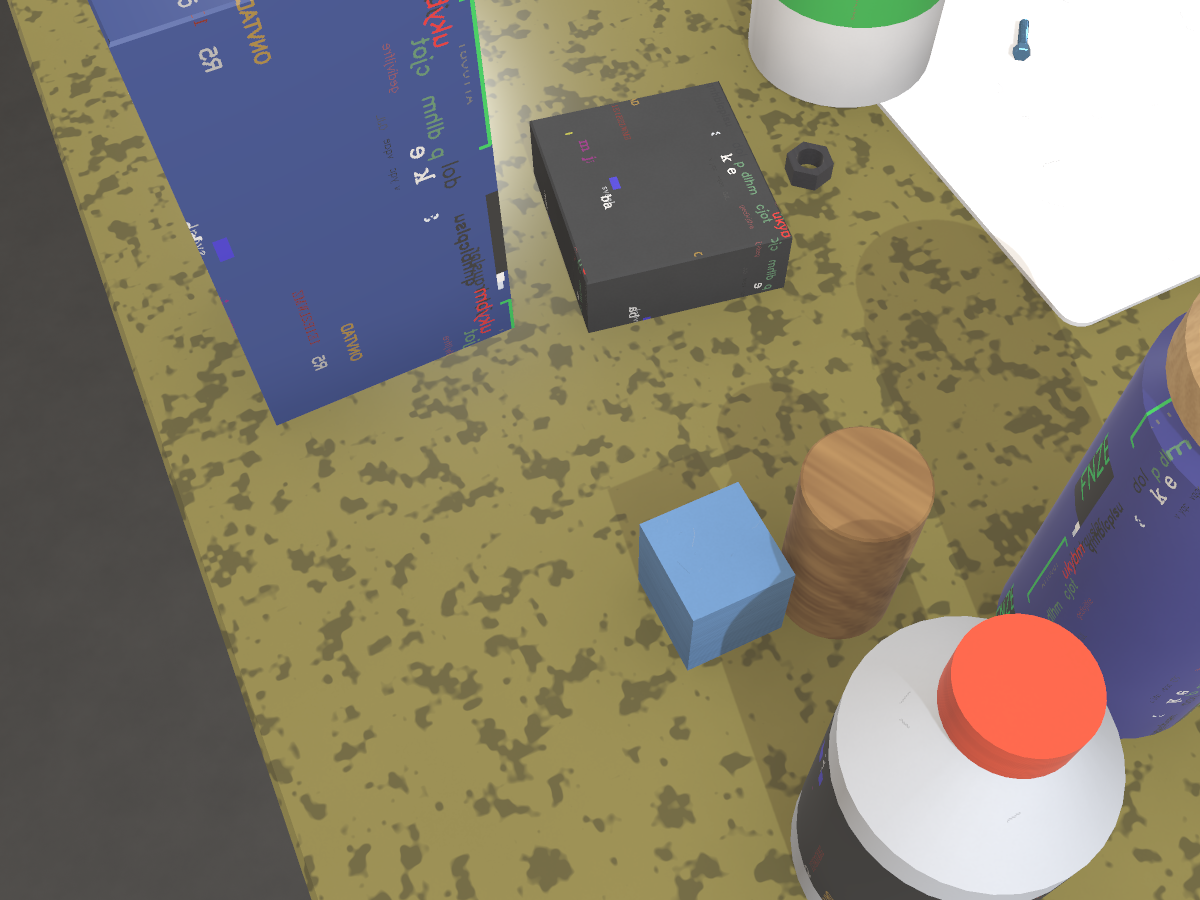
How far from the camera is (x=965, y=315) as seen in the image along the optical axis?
1.485 ft

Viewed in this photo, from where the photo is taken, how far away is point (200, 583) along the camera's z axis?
1.411m

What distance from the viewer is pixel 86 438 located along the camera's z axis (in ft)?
4.969

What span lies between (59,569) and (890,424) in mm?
1234

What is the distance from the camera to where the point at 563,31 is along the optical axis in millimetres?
534

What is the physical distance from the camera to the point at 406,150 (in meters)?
0.360

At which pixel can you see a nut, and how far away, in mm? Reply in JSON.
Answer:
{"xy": [811, 158], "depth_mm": 489}

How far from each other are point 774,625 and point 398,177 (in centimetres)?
17.7

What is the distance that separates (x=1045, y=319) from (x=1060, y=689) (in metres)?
0.238

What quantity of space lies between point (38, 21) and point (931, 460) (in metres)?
0.421

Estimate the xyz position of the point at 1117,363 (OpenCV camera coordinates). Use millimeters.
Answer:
(183, -31, 441)

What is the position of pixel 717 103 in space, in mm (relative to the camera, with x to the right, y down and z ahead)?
(44, -130, 470)

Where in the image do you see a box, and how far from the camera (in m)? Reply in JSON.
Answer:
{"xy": [658, 206], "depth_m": 0.443}

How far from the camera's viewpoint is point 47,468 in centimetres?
149.3

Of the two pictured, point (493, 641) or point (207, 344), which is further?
point (207, 344)

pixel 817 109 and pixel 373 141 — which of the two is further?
pixel 817 109

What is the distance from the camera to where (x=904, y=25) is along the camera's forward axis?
47.4 centimetres

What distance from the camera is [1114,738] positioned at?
0.904 feet

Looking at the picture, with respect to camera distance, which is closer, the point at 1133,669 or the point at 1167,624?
the point at 1167,624
